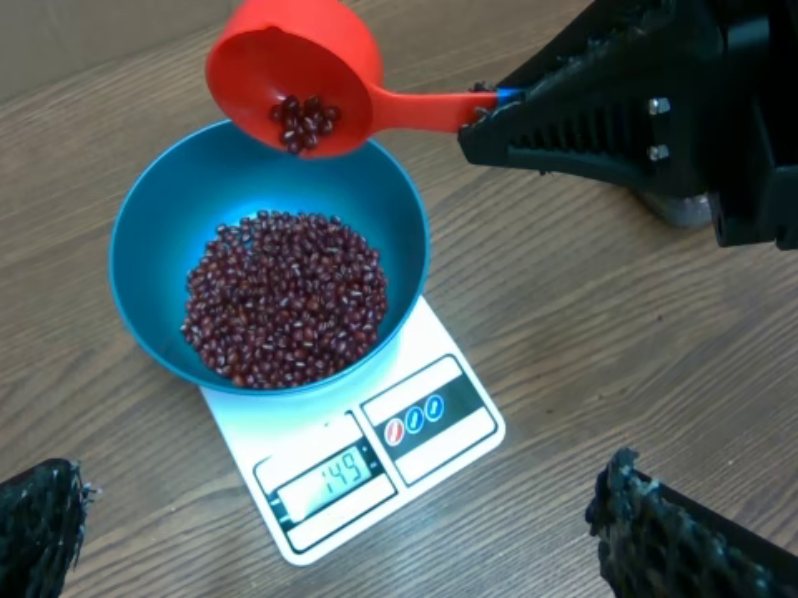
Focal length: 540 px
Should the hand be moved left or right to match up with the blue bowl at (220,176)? In this image, the blue bowl at (220,176) sits on the gripper's left.
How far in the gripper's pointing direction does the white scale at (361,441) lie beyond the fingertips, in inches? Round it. In the pointing direction, the distance still to close between the jaws and the white scale at (361,441) is 7 inches.
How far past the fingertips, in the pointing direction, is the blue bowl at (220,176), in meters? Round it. Measured along the approach axis, the fingertips are short of the blue bowl at (220,176) by 0.27 meters.
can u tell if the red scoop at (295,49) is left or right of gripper Relative to the gripper, the red scoop at (295,49) is on the left.
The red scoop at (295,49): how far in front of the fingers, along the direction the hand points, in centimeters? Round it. Along the tool axis, the red scoop at (295,49) sits beyond the tool tip by 13 centimeters.
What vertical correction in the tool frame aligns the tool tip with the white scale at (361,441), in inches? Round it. For the arm to point straight at the white scale at (361,441), its up/down shift in the tool frame is 6 inches down.
